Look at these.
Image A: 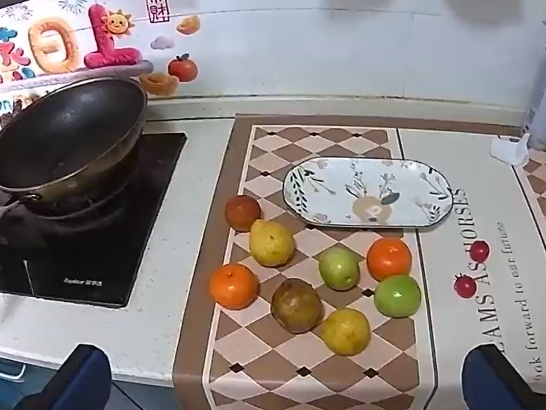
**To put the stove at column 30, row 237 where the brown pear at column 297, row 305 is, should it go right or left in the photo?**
right

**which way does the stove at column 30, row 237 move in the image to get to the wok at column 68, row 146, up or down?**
up

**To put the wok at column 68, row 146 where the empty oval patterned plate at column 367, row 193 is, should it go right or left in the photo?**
right

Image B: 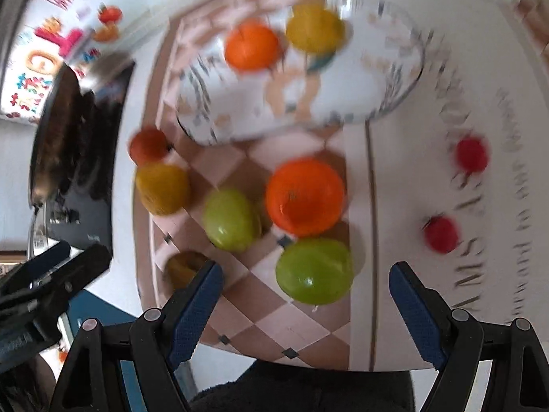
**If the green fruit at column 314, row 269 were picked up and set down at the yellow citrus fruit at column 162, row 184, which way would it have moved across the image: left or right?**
left

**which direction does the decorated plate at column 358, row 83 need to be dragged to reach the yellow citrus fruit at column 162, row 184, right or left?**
left

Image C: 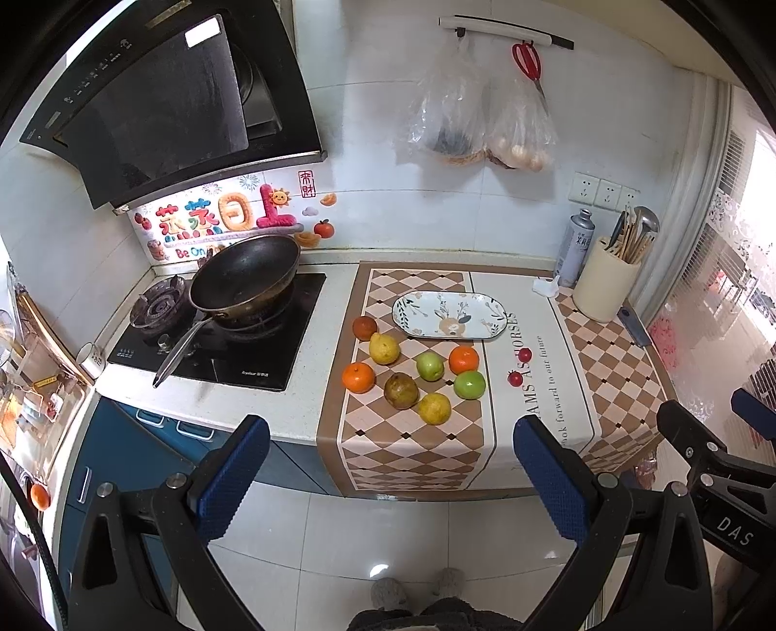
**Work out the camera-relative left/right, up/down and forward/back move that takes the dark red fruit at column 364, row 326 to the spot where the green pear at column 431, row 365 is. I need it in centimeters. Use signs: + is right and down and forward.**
[13.3, 7.5, -7.6]

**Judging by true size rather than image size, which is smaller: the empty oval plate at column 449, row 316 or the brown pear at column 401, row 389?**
brown pear

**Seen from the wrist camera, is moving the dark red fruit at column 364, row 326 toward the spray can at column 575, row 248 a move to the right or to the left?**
right

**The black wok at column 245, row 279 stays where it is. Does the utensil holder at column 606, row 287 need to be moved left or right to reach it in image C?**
left

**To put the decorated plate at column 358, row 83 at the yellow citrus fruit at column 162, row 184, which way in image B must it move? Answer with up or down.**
down

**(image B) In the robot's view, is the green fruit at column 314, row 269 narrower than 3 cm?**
No

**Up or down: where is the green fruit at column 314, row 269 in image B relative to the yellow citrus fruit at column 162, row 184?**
down

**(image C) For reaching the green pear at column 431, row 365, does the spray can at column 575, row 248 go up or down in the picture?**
down

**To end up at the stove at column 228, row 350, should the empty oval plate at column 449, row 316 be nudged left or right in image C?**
left

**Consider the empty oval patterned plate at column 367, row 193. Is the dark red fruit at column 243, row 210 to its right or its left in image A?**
left

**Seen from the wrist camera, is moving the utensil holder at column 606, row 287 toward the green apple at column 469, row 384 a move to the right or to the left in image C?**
left

